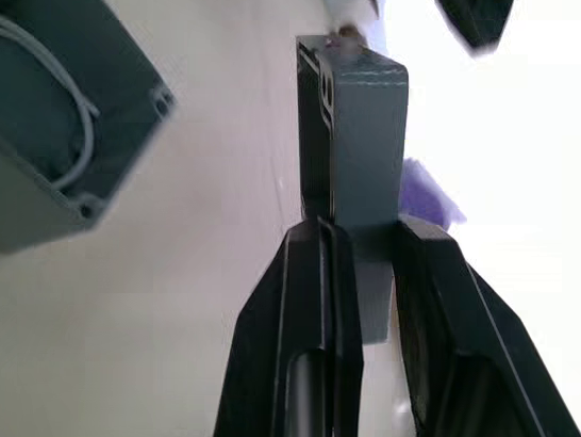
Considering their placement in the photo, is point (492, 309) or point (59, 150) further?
point (59, 150)

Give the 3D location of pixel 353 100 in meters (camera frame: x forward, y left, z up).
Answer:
(0.082, -0.013, 0.023)

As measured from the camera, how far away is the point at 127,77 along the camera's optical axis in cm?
16.4

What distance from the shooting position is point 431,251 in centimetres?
7.6

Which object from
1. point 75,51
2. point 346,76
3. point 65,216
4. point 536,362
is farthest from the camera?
point 75,51

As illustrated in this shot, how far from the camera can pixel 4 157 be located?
99mm

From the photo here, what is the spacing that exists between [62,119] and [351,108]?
0.424ft

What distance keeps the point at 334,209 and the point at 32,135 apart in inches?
4.84

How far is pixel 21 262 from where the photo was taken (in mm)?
135

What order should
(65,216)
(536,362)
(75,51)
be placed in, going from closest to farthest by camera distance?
(536,362), (65,216), (75,51)

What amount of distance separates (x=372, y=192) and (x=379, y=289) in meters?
0.02

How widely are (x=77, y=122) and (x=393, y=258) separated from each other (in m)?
0.14

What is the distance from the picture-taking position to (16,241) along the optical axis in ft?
0.42

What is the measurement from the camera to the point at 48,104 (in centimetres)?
15.8

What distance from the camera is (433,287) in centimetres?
6.8

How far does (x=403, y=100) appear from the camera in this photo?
84 mm

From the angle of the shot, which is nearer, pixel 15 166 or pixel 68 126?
pixel 15 166

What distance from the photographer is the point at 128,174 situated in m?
0.14

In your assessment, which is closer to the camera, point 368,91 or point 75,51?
point 368,91

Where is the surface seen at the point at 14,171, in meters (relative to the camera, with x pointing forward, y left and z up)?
(0.103, 0.069, 0.012)

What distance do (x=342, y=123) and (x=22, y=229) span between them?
0.10 m

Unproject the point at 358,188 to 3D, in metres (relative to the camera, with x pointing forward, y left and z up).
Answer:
(0.089, -0.014, 0.007)
